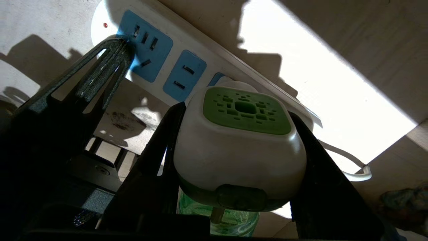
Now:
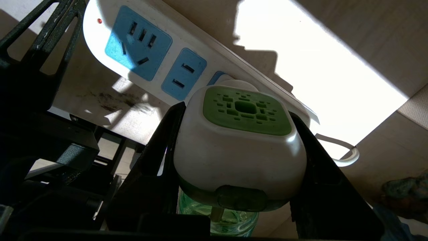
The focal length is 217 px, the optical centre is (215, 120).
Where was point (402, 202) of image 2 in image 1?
[400, 212]
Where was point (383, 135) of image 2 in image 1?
hidden
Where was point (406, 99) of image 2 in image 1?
[414, 125]
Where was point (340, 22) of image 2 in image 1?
[354, 52]
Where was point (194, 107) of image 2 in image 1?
on the gripper
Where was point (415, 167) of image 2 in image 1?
[413, 178]
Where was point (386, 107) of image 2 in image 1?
[394, 132]
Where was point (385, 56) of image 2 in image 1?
[396, 84]
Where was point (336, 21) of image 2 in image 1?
[350, 51]
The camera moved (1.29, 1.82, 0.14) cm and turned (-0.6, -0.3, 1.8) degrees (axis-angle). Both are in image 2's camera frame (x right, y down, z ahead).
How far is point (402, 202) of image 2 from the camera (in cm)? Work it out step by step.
Match in image 1: (400, 212)
Lens distortion: small
Without the rotation = (400, 212) rotated by (0.6, 0.3, -1.8) degrees = (404, 204)
Disparity in x = 404 - 402 = 2 px, too small to triangulate
Estimated depth ≈ 138.8 cm
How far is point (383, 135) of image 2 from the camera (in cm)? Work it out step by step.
Match in image 1: hidden, so can't triangulate
Estimated depth ≈ 121.1 cm
